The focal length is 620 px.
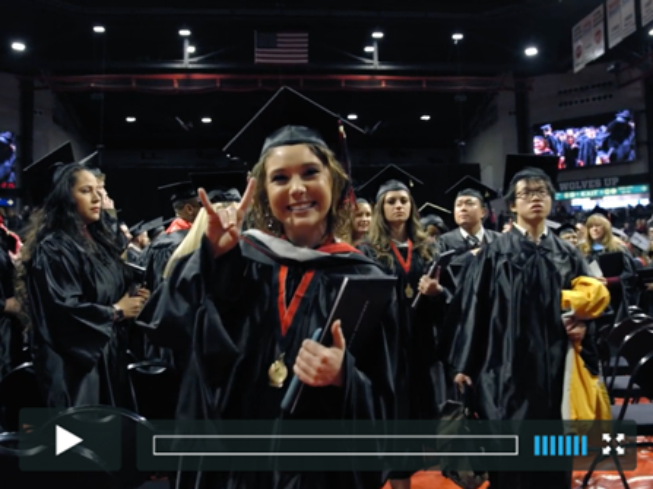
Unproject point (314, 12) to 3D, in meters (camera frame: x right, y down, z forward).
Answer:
(-0.33, -6.63, 17.80)

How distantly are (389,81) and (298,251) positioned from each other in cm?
1873

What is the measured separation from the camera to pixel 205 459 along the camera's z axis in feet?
5.38

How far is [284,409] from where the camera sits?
1.49 meters

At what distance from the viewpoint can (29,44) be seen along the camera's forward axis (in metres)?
19.1

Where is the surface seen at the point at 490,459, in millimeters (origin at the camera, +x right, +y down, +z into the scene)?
(929, 1219, 3538)

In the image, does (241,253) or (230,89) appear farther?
(230,89)

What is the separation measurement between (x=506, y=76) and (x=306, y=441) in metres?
22.0

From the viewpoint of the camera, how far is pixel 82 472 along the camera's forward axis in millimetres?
2171

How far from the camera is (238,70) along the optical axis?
70.7 ft

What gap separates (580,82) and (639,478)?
21.1 metres

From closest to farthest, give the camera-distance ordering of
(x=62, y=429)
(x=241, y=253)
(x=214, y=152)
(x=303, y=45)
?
1. (x=241, y=253)
2. (x=62, y=429)
3. (x=303, y=45)
4. (x=214, y=152)

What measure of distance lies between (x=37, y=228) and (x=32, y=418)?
106cm

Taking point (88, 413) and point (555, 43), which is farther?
point (555, 43)

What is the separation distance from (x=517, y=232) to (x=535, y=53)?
18156 millimetres

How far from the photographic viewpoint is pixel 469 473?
4.25m

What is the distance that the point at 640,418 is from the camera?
3906 millimetres

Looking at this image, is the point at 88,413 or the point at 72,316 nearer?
the point at 88,413

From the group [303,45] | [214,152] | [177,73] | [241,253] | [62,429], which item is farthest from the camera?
[214,152]

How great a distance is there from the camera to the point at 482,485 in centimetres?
435

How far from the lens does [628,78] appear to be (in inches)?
832

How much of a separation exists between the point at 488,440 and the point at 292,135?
246 cm

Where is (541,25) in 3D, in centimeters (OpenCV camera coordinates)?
(660, -673, 1915)
